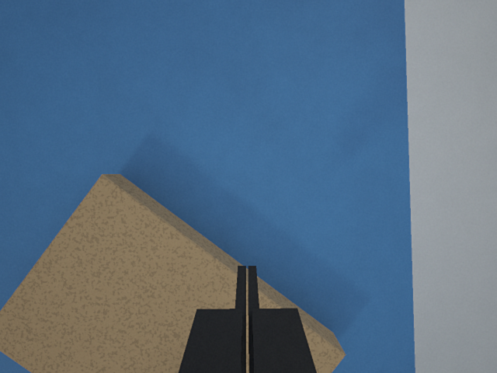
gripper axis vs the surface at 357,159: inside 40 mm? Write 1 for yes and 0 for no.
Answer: 0
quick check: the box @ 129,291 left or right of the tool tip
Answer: Left
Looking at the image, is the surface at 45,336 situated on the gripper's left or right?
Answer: Left
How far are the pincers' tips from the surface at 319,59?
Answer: Approximately 13.8 cm
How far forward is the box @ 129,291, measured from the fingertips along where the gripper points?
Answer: Approximately 2.9 cm
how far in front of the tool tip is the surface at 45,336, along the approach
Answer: Approximately 2.5 cm
